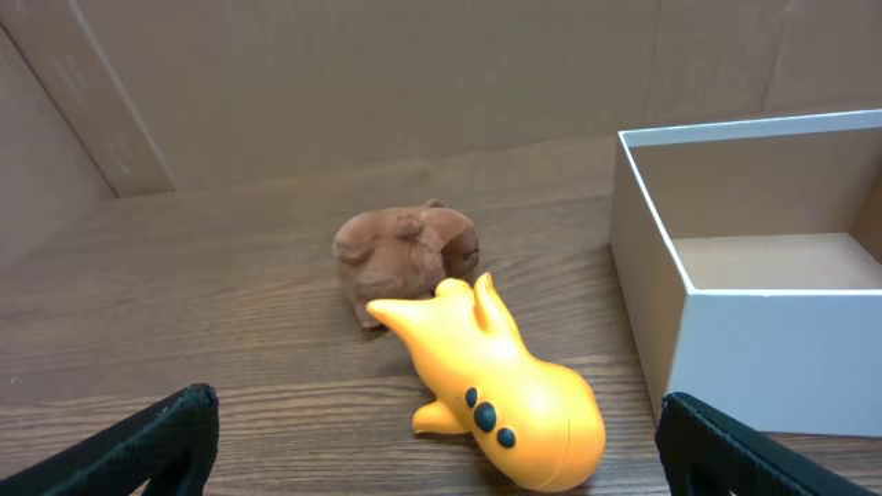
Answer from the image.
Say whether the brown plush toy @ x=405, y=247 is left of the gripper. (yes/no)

Yes.

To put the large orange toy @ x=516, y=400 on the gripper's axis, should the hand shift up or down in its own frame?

down

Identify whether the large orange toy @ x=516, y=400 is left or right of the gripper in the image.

right

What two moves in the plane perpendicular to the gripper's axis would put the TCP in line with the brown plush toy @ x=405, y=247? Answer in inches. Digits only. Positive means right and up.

[-1.0, -2.8]

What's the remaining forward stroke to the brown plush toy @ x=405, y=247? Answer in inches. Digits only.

8.8

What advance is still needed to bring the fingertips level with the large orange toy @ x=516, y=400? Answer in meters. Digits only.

0.083

